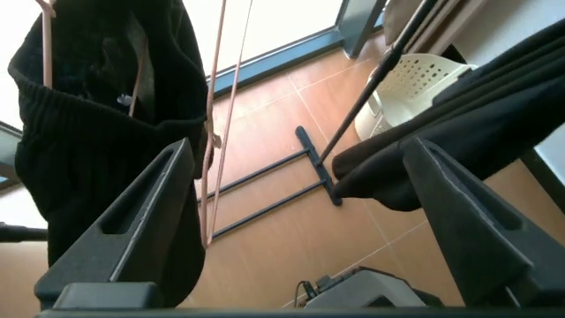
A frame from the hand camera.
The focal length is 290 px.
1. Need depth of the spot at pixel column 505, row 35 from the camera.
about 1227mm
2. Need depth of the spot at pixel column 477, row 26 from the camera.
about 1310mm
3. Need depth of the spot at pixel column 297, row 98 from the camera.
about 1402mm
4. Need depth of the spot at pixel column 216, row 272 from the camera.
about 1191mm
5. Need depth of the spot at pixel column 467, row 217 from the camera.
about 133mm
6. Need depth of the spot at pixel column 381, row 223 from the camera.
about 1275mm
